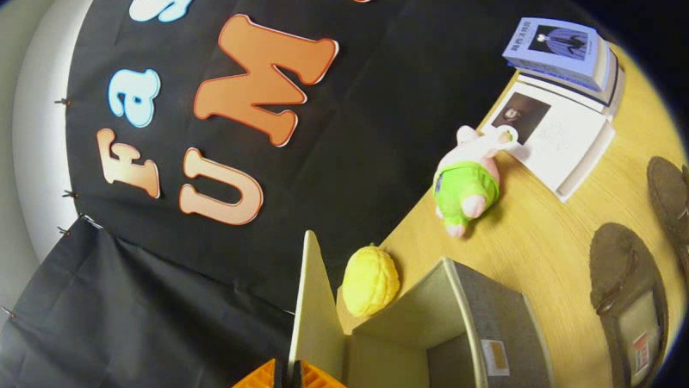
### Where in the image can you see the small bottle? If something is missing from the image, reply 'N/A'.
N/A

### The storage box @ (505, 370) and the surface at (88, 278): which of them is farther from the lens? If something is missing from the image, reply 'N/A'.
surface at (88, 278)

